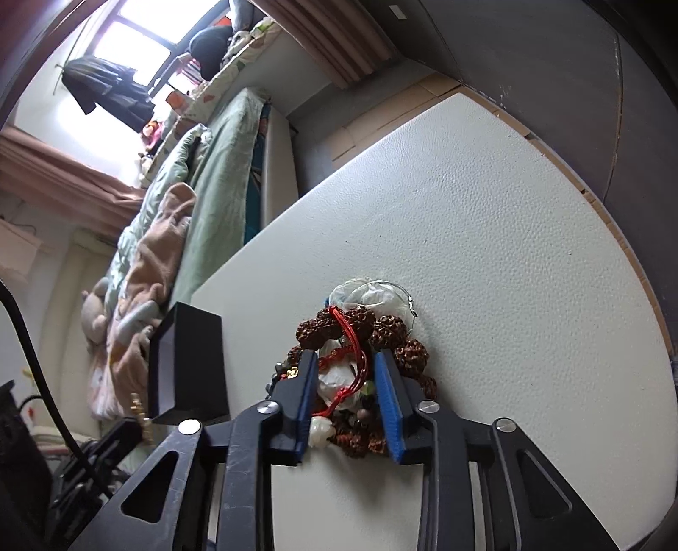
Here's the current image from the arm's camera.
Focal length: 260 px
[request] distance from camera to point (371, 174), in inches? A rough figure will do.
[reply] ~8 inches
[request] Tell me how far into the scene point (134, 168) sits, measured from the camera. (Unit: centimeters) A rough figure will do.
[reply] ~145 centimeters
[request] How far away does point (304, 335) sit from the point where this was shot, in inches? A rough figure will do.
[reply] ~6 inches
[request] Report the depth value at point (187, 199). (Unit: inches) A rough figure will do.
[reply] ~22 inches
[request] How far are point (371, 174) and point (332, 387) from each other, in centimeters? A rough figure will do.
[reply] ~17 centimeters
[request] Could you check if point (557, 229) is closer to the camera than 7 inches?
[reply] yes
